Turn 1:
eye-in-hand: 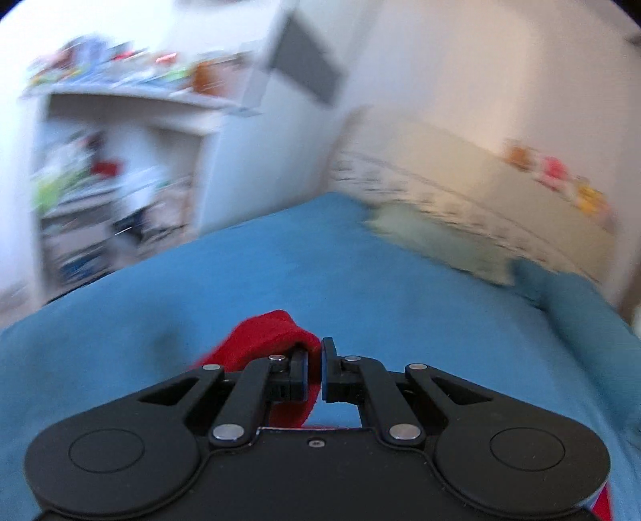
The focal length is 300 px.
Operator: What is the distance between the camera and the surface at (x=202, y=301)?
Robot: 17.2 inches.
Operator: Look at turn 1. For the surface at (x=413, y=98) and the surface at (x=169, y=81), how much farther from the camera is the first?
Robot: 36.2 inches.
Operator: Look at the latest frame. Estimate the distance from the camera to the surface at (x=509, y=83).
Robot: 53.3 inches.
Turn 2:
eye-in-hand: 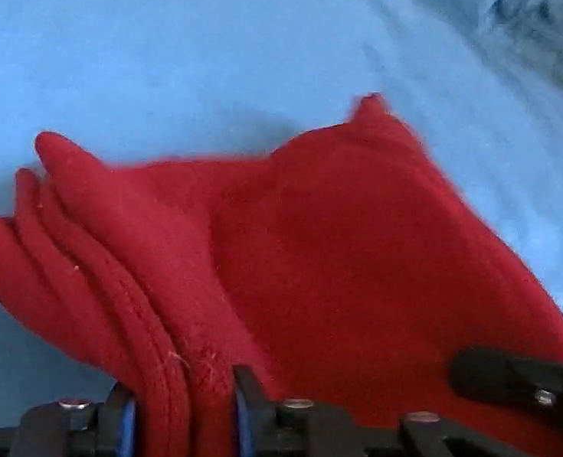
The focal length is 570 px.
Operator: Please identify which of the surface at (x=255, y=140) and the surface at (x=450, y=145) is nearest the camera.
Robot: The surface at (x=255, y=140).
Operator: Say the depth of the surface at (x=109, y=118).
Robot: 12.0 inches.
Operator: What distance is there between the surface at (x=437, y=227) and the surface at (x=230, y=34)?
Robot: 11.0 inches.
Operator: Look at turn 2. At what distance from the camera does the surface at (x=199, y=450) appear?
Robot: 5.3 inches.
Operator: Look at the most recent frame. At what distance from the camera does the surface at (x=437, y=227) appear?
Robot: 8.0 inches.
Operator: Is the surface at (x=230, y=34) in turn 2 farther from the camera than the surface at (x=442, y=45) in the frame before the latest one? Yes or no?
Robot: No.
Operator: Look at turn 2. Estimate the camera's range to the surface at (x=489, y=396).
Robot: 7.0 inches.
